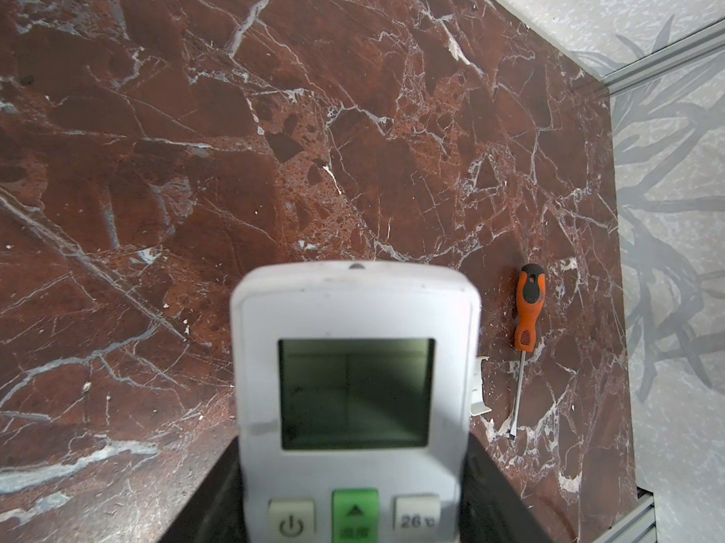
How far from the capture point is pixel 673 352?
0.60 metres

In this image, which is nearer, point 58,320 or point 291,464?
point 291,464

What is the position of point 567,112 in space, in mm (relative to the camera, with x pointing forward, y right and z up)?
(553, 335, 244)

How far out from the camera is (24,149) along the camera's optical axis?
18.9 centimetres

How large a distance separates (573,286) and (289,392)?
565mm

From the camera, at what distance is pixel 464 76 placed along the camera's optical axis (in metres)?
0.41

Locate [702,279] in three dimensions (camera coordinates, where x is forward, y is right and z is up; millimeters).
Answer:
(577, 569, -12)

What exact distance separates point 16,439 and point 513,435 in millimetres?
450

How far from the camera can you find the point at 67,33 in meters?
0.20

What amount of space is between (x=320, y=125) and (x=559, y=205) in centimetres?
40.3

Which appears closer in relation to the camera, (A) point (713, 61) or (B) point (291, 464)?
(B) point (291, 464)

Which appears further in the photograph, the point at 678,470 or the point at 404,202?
the point at 678,470

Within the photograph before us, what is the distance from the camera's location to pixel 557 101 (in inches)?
21.13

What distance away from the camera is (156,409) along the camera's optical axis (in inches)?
8.59

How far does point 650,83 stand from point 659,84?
0.01 m

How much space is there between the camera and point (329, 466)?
79mm

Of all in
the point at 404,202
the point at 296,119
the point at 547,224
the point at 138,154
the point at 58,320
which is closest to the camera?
the point at 58,320

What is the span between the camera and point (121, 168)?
0.21 m

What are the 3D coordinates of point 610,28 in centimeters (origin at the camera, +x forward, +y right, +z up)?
(56.3, 41.5, 38.2)

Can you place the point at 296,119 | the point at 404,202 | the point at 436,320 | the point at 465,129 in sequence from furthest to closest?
the point at 465,129 → the point at 404,202 → the point at 296,119 → the point at 436,320

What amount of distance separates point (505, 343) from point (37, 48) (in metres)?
0.48

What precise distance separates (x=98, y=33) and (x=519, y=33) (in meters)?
0.52

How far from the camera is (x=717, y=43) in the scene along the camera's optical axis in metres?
0.55
